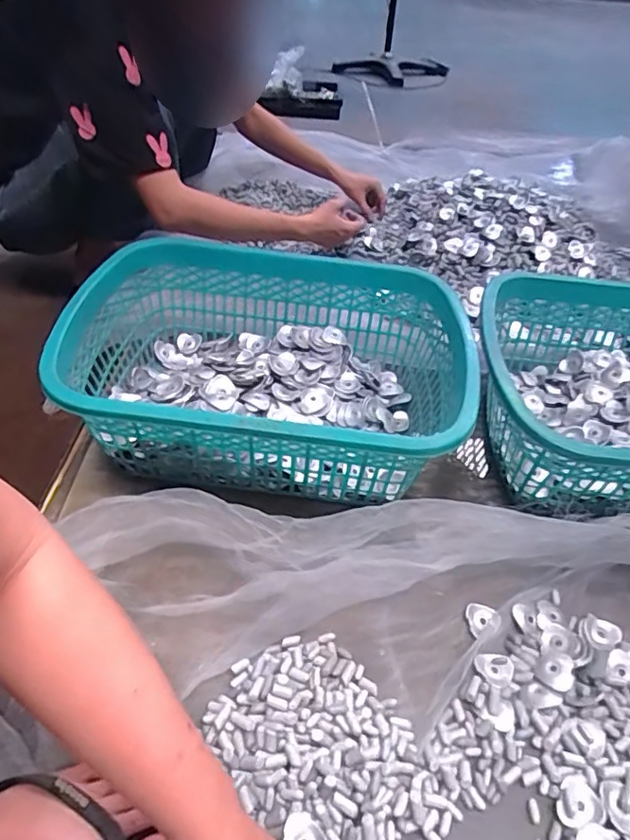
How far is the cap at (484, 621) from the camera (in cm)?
57.1
